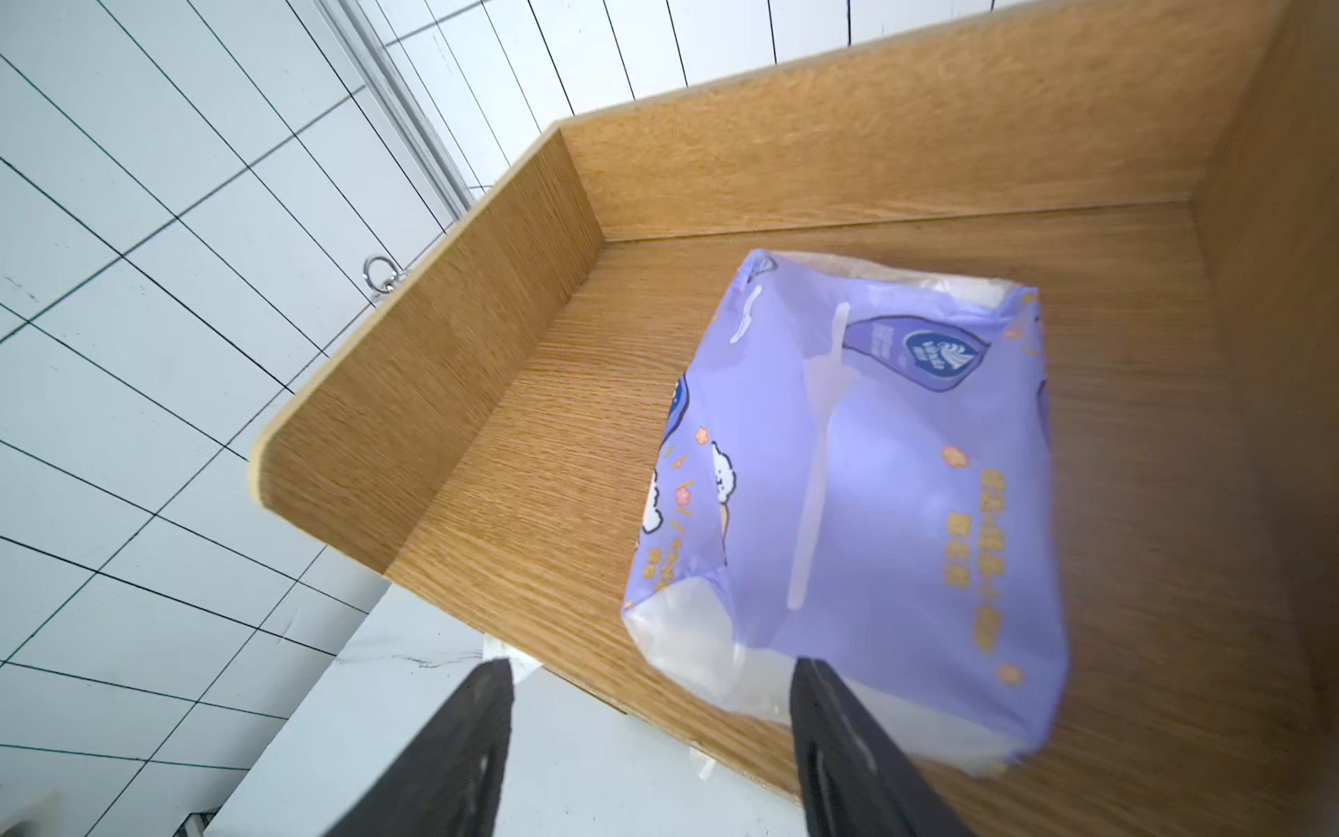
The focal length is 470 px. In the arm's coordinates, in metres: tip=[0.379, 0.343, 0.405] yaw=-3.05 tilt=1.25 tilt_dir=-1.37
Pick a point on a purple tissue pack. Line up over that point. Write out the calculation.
Purple tissue pack: at (906, 470)
Spot straight below the gripper: (724, 754)
Offset right in the picture ≈ 0.062 m
Offset up in the picture ≈ 0.041 m
Picture right, in the arm's axes = (cos(yaw), sin(yaw)) = (cos(-3.05), sin(-3.05)) = (-0.996, -0.091)
Picture up, in the arm's axes = (-sin(yaw), cos(yaw)) = (0.091, -0.996)
Move = offset right · picture right + offset up · picture up = 0.062 · (-0.996, -0.091) + 0.041 · (0.091, -0.996) = (-0.058, -0.046) m
Goal = tip + move = (0.379, 0.343) + (-0.058, -0.046) = (0.321, 0.297) m
Distance to move = √((-0.058)² + (-0.046)²) = 0.074 m
Lined up to begin with (within 0.02 m)? 0.074 ≥ 0.02, so no
